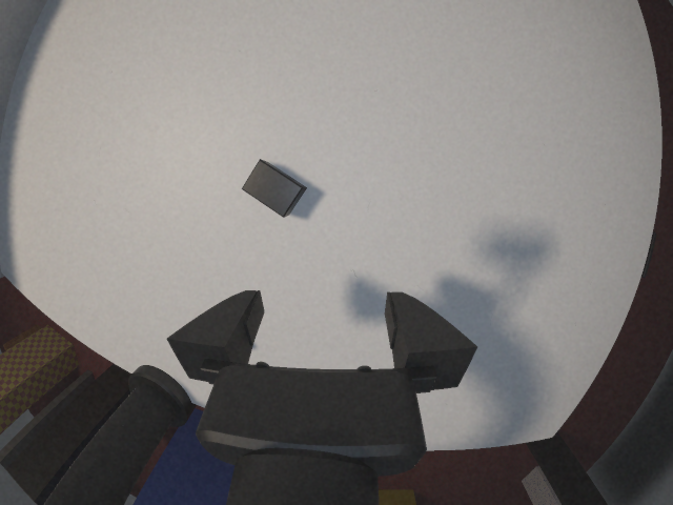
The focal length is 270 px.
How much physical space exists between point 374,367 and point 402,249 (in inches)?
4.49

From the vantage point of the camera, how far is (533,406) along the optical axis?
0.25 m

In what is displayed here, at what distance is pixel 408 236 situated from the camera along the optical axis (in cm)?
20.4

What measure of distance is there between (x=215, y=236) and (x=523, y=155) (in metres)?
0.28

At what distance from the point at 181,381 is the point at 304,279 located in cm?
20.1

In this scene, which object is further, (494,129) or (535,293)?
(535,293)

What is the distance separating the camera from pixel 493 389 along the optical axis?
241 mm

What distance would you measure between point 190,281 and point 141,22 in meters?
0.29

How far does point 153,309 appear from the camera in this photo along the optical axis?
0.23 meters

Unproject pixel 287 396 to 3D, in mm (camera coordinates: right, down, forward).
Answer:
(-14, 42, 69)

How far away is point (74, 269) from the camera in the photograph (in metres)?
0.22

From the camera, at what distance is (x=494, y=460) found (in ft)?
4.32

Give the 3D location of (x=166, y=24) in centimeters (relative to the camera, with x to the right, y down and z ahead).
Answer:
(-17.0, -22.8, 15.8)

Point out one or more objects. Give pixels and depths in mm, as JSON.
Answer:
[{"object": "block", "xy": [273, 188], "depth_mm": 176}]

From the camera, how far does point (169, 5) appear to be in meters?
0.15

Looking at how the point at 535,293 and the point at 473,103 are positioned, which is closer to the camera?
the point at 473,103

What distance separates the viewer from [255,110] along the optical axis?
18.3cm
